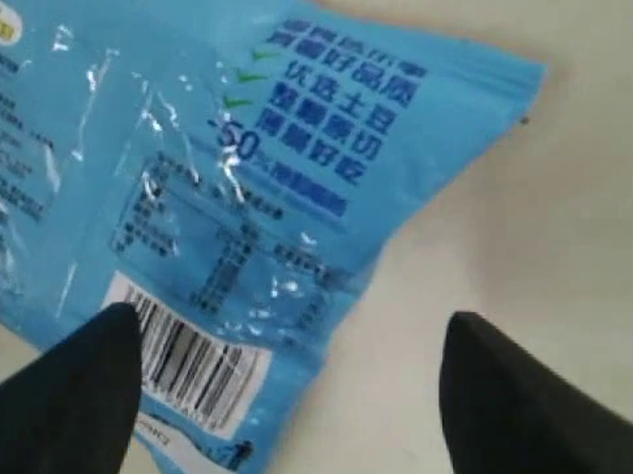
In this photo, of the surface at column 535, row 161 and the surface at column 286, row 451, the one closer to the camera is the surface at column 535, row 161.
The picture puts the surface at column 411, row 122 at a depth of 121 mm.
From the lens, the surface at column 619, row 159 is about 128 mm away.
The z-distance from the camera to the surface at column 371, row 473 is 163 mm.
